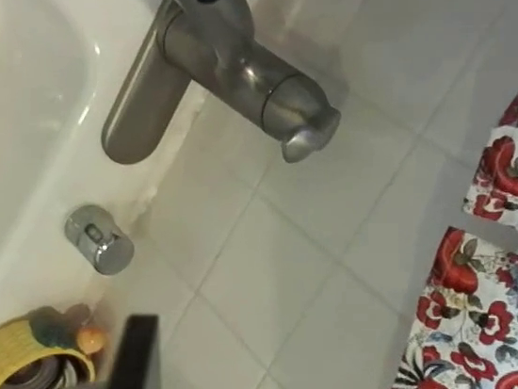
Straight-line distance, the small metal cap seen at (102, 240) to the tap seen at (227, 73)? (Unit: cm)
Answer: They're about 20.0 cm apart.
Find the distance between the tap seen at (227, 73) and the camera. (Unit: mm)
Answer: Around 511 mm.
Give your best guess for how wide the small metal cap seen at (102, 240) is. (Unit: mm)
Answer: My estimate is 43 mm.
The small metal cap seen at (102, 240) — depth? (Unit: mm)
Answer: Roughly 626 mm.
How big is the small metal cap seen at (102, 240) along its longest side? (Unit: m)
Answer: Best guess, 0.076 m.
